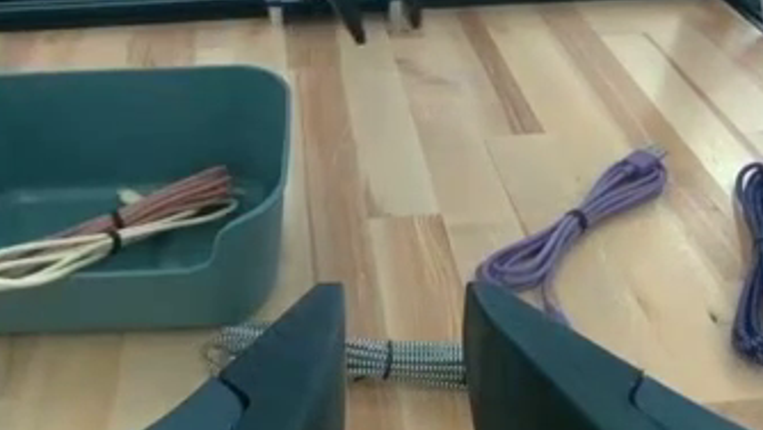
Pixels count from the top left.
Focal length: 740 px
### how much left or right till im lined up with the teal bin @ (39,140)
Measure in mm. Roughly is fine.
193 mm left

### How far must the end effector move forward until its tips are level with the teal bin @ (39,140)? Measure in mm. Roughly is fine.
334 mm

